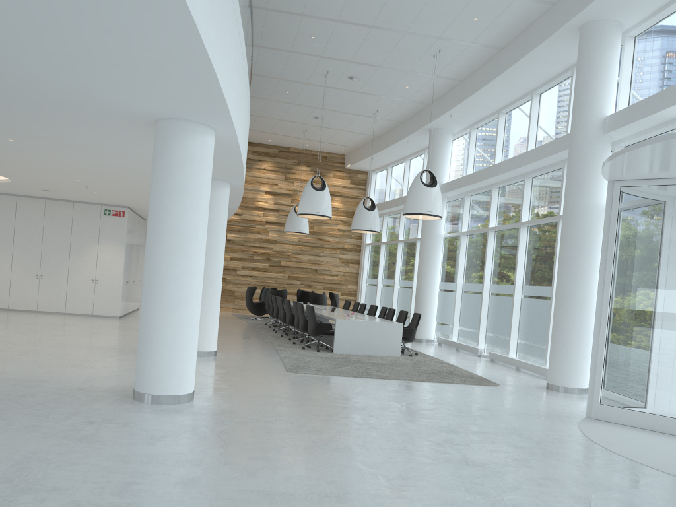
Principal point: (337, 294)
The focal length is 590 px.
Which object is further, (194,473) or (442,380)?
(442,380)

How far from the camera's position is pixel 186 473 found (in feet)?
14.0

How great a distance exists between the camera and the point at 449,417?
275 inches

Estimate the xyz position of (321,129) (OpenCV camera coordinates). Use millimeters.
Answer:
(-576, -5648, 20039)

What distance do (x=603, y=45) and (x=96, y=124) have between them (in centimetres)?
793

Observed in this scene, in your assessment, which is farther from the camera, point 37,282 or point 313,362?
point 37,282

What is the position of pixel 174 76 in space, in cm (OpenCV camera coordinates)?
(-138, -184, 495)

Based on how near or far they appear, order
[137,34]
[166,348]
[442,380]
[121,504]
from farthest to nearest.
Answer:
1. [442,380]
2. [166,348]
3. [137,34]
4. [121,504]

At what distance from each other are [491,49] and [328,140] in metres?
9.89

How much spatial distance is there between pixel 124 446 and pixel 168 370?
5.40 feet

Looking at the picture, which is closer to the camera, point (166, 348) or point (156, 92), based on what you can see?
point (156, 92)

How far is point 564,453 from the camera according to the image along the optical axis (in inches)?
227

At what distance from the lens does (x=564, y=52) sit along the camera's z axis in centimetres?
1094

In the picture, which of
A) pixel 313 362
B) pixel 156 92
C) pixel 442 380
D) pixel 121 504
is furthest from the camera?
pixel 313 362

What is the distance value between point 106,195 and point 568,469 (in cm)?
1227

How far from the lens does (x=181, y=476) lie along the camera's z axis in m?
4.20

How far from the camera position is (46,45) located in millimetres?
4471

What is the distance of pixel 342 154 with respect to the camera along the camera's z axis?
77.5 feet

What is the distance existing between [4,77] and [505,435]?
6.09m

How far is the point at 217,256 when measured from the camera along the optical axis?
403 inches

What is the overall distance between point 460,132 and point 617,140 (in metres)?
7.29

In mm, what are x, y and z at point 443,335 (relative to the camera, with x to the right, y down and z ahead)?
(3090, 1222, 17182)

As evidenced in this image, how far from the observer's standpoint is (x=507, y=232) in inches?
550
